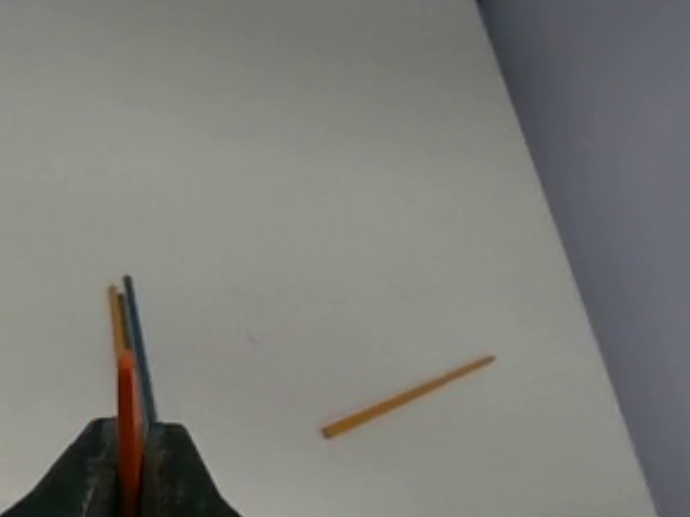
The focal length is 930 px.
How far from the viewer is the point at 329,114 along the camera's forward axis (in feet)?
2.26

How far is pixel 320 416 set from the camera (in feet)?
1.88

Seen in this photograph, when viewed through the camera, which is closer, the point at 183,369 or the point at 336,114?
the point at 183,369

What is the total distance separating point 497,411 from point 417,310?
3.86 inches

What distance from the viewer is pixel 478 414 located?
68.0 cm

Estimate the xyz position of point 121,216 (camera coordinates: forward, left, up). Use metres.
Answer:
(0.525, 0.128, 0.025)

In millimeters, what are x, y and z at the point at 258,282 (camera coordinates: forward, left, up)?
(580, 54, -15)

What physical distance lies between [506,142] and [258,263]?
33.0 centimetres

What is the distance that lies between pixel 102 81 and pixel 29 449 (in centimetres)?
23.5

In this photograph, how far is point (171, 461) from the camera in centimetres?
11.6

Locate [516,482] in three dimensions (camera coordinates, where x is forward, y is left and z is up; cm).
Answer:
(68.2, -12.1, -16.1)

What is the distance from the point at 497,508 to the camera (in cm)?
65.8

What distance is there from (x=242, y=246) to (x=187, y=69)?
0.409 ft

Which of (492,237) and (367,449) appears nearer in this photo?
(367,449)

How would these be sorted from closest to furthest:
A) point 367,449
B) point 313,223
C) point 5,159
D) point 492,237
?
point 5,159, point 367,449, point 313,223, point 492,237

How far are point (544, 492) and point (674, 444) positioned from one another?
18.5cm

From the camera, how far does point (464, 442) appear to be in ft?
2.16

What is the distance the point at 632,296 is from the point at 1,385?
0.59 meters

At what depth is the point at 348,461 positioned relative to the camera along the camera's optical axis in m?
0.58

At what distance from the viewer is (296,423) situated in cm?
56.0

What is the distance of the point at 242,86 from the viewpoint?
0.64 meters

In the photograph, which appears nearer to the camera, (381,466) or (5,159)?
(5,159)

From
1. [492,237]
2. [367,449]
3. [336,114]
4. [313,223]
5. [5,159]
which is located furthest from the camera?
[492,237]
